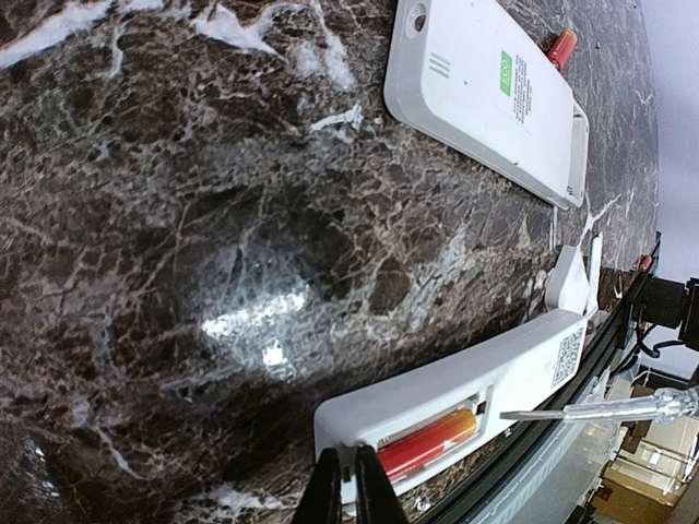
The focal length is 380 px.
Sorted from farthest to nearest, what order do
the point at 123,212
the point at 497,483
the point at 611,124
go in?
the point at 611,124
the point at 497,483
the point at 123,212

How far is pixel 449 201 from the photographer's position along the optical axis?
0.397 feet

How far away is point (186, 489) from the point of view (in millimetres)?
82

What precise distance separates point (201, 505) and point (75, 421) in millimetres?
44

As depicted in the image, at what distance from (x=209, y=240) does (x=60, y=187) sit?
3.4 centimetres

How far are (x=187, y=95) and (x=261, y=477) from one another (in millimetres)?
102

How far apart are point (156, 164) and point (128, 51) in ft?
0.082

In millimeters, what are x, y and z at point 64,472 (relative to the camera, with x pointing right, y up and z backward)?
(-65, -50, -63)

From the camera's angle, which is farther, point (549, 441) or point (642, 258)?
point (642, 258)

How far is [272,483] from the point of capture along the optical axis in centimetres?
9.9

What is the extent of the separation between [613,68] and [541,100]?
22.2cm

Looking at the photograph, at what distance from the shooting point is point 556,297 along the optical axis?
0.577 feet

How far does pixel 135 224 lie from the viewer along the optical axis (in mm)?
68

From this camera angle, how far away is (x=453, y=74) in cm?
8.8

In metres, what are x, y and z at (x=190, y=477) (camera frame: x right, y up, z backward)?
(-0.040, -0.057, -0.083)

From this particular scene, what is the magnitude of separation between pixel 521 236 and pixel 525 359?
0.057 metres

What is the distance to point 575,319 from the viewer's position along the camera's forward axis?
15.7 centimetres

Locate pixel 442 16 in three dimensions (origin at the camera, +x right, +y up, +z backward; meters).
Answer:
(0.027, 0.066, -0.083)

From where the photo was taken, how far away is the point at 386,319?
0.370 feet

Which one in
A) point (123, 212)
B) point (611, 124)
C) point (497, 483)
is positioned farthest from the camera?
point (611, 124)

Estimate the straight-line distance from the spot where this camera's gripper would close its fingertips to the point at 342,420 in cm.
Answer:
1.2

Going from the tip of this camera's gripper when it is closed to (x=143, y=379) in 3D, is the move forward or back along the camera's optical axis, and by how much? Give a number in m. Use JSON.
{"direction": "back", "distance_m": 0.019}

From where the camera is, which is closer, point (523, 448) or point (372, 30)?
point (372, 30)

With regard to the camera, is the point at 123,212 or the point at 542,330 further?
the point at 542,330

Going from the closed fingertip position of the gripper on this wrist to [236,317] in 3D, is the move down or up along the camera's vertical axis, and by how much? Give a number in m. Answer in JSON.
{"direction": "up", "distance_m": 0.042}

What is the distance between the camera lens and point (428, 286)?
0.399ft

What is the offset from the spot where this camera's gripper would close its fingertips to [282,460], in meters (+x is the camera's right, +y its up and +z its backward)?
(-0.019, -0.004, -0.007)
